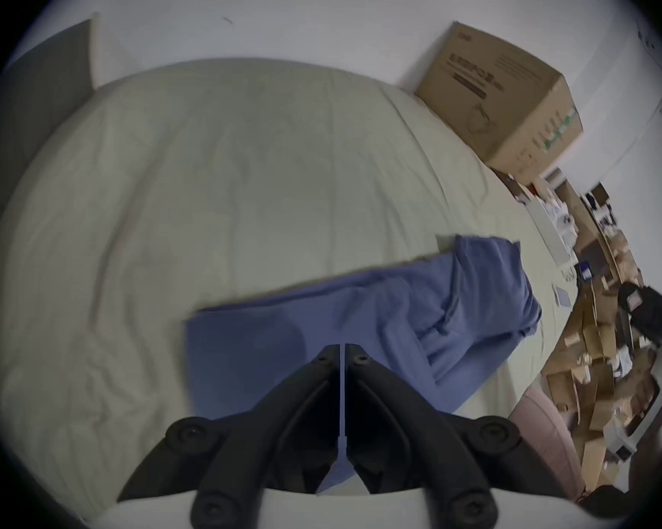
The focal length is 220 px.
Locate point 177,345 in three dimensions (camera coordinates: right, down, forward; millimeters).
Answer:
(-118, 63, 132)

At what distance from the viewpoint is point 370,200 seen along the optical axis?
26.7 cm

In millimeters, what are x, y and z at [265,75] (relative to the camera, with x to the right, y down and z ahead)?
(-185, -507, 417)

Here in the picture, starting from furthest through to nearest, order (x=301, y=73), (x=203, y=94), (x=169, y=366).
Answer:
1. (x=301, y=73)
2. (x=203, y=94)
3. (x=169, y=366)

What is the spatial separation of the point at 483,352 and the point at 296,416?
0.845ft

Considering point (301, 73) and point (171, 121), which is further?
point (301, 73)

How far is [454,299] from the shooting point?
223 millimetres

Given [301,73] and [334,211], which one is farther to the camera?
[301,73]

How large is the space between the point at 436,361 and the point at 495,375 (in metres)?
0.121

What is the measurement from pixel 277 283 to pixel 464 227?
0.316 meters

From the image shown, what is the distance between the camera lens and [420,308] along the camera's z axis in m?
0.209

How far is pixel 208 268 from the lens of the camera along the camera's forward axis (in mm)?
168

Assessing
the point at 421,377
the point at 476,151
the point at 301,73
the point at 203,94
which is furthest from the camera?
the point at 476,151

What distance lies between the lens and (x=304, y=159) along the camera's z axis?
269 mm

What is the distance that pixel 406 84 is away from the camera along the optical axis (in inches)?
30.89

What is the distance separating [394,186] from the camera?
0.989ft

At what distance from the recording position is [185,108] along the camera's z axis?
0.265m

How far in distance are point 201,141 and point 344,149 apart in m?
0.216

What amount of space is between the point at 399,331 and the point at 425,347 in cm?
3.5

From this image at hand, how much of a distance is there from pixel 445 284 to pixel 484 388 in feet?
0.478

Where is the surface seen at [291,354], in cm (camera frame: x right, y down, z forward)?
(-3.1, 7.0, 15.8)

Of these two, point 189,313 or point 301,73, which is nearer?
point 189,313

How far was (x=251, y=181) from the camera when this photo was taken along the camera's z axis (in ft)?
0.740
